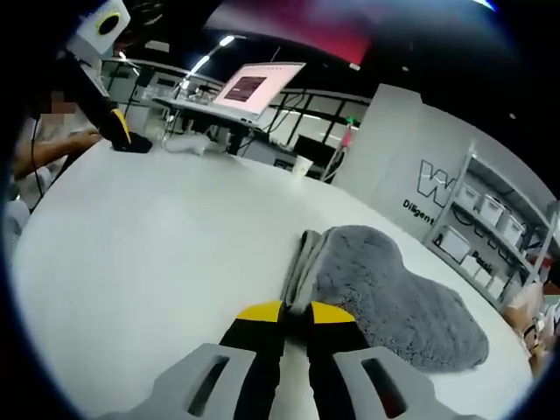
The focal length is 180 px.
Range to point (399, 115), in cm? About 217.3 cm
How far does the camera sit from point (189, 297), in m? About 0.106 m
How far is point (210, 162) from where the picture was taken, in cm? About 42.2 cm
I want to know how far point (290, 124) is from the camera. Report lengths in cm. About 433.9 cm
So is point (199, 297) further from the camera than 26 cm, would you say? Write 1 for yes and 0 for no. 0
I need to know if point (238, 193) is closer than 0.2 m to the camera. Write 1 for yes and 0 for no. 0
